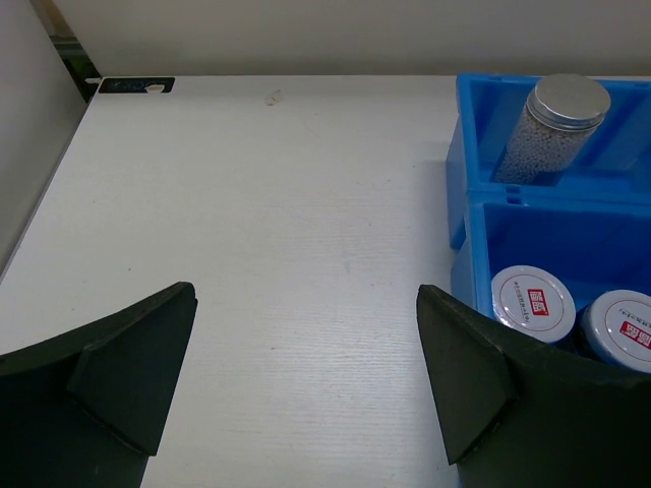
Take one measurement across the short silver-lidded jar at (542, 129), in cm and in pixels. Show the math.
Physical size ≈ 5.5 cm
Opposite edges: (519, 119), (581, 147)
Size in pixels = √((581 - 519)² + (147 - 119)²) = 68 px
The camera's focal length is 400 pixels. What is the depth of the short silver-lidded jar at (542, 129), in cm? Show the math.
Distance from the camera = focal length · physical size / size in pixels = 400 · 5.5 / 68 = 32.4 cm
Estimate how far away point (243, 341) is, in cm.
38.3
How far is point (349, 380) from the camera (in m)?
0.361
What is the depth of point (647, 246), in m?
0.336
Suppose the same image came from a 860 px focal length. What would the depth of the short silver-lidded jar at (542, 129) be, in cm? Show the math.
Distance from the camera = focal length · physical size / size in pixels = 860 · 5.5 / 68 = 69.6 cm
